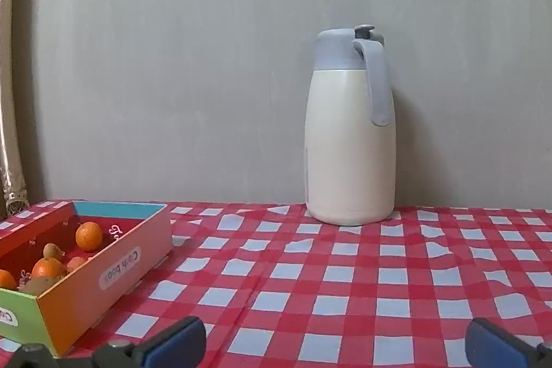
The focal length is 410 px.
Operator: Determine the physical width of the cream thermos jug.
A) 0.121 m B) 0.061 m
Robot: A)
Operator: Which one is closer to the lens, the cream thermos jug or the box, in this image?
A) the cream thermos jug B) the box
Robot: B)
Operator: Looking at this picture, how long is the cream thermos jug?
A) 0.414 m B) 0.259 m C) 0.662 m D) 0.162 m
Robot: B)
